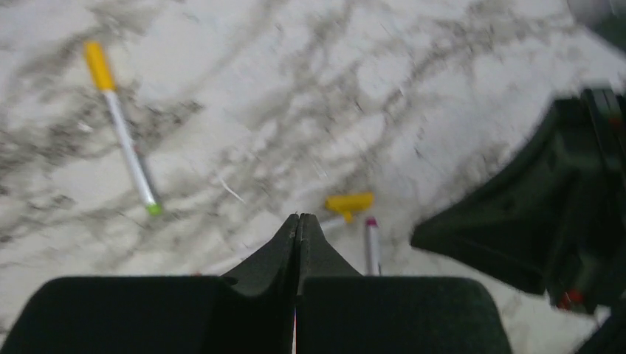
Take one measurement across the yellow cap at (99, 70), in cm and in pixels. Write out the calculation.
Physical size ~ 4.1 cm
Endpoints: (89, 41), (106, 89)
Apparent size = sqrt((106 - 89)**2 + (89 - 41)**2) = 51 px
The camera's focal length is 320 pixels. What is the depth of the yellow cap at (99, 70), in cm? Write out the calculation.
Depth = focal length * physical size / apparent size = 320 * 4.1 / 51 = 25.7 cm
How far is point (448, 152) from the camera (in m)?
0.319
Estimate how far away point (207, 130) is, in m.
0.267
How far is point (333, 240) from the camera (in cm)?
27.7
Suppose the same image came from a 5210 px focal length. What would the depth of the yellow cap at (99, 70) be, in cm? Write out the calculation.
Depth = focal length * physical size / apparent size = 5210 * 4.1 / 51 = 418.8 cm
